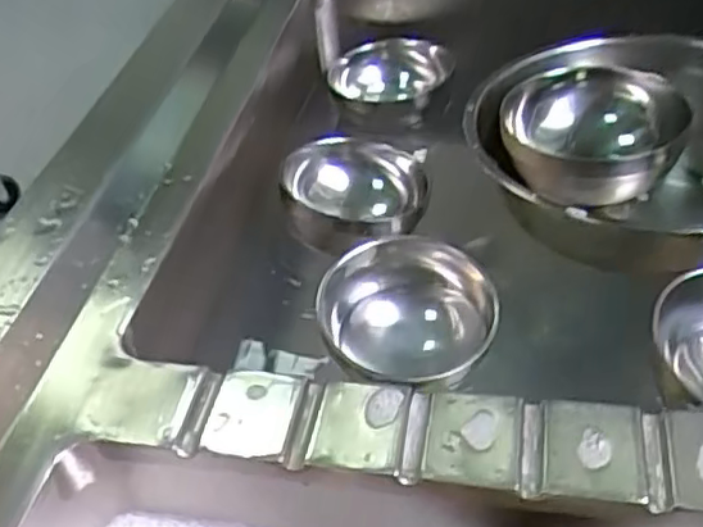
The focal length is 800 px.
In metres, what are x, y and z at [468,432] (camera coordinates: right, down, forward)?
(0.055, 0.080, 0.380)

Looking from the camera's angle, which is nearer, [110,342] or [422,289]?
[110,342]

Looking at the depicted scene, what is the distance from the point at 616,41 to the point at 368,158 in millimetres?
241

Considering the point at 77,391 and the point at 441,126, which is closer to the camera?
the point at 77,391

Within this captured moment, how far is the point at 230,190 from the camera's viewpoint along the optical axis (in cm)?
60.1

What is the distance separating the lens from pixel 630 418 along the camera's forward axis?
14.60 inches

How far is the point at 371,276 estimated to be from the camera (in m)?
0.569

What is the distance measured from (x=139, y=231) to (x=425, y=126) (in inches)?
12.85

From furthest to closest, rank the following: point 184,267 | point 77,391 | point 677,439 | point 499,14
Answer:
point 499,14
point 184,267
point 77,391
point 677,439

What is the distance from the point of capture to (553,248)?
595mm

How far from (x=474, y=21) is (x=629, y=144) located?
26.2 cm

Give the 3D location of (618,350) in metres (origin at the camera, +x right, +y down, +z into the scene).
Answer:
(0.214, 0.070, 0.643)

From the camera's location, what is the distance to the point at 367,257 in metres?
0.564

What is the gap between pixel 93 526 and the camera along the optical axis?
418mm

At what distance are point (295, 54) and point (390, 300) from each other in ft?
1.117

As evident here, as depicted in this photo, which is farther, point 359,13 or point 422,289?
point 359,13

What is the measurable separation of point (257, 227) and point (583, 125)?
28.8 centimetres

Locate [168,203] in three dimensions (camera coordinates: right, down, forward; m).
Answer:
(-0.118, -0.039, 0.522)

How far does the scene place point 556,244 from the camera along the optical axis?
1.936ft

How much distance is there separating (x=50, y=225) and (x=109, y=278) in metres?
0.050

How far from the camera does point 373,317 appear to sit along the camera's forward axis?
0.567m

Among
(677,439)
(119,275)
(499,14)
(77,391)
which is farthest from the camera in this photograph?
(499,14)

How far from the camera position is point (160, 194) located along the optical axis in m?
0.526
